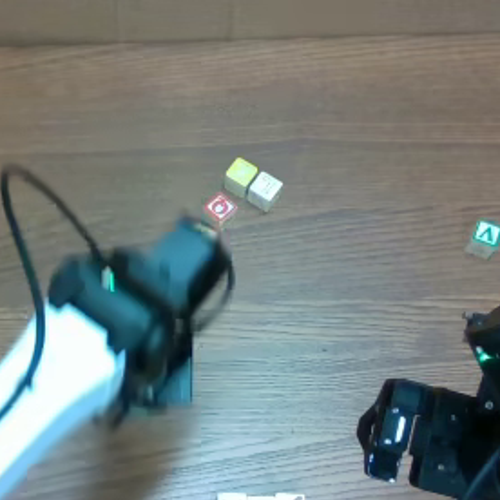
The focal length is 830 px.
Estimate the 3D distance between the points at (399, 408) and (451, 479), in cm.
5.4
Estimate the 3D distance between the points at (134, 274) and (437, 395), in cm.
22.1
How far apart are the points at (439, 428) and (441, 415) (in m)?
0.008
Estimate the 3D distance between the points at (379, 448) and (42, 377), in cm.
22.4
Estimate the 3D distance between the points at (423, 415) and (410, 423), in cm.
1.2
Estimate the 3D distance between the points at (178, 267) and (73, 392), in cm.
14.9
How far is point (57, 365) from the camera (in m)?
0.494
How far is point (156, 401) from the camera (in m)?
0.696
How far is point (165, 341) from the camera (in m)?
0.544
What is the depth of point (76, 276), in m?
0.534
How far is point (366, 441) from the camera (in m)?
0.587
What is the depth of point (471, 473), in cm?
50.9
